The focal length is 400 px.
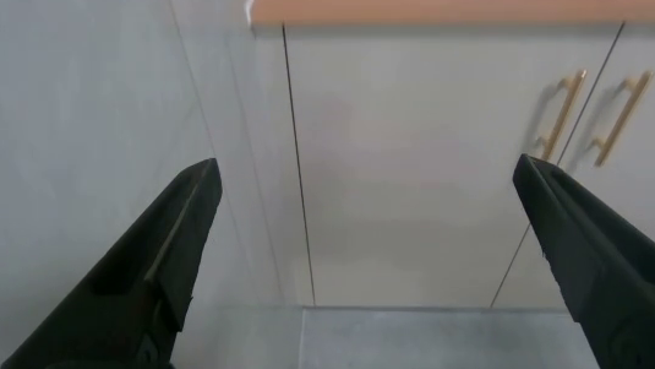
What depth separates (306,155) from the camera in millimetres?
595

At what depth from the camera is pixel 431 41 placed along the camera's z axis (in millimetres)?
451

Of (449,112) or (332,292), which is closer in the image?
(449,112)

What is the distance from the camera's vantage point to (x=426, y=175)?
24.43 inches

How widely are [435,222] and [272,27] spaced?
0.430 metres

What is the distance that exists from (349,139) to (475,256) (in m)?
0.384

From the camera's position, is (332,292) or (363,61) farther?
(332,292)

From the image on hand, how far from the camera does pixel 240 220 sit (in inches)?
16.56

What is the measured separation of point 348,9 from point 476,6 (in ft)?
0.453

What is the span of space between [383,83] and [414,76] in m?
0.038

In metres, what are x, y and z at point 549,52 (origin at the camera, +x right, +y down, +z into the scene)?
(0.261, -0.156, 0.458)

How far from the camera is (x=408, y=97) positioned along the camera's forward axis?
1.663 feet

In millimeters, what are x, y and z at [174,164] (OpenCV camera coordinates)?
(-102, -13, 270)

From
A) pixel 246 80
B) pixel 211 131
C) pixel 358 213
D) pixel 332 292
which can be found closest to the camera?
pixel 211 131

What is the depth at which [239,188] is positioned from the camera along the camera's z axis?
41.1 cm

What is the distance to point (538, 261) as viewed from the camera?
30.30 inches

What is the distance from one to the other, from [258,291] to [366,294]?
401 millimetres

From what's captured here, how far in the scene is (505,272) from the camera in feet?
2.626

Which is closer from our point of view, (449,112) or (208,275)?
(208,275)

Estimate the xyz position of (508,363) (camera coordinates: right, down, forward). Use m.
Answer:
(0.424, 0.417, 0.906)

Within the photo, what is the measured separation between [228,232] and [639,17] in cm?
49.2

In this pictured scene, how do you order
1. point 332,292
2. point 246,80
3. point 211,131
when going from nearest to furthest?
point 211,131, point 246,80, point 332,292

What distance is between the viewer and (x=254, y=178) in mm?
474
